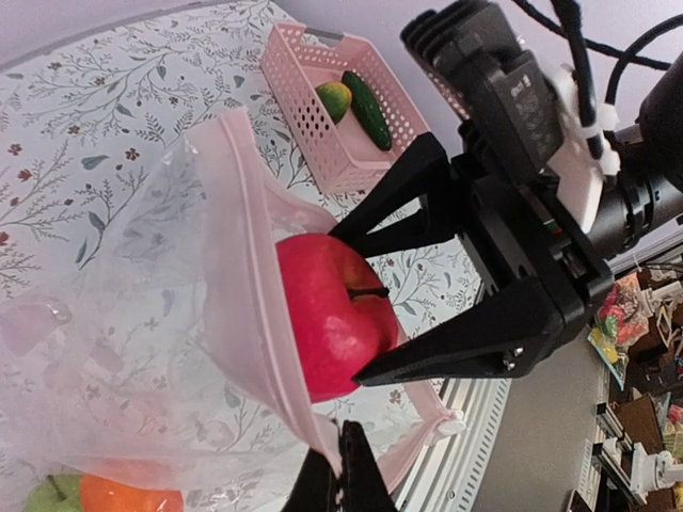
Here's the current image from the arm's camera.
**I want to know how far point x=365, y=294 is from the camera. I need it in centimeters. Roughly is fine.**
15

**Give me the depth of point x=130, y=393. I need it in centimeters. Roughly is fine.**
26

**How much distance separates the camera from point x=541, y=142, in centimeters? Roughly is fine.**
8

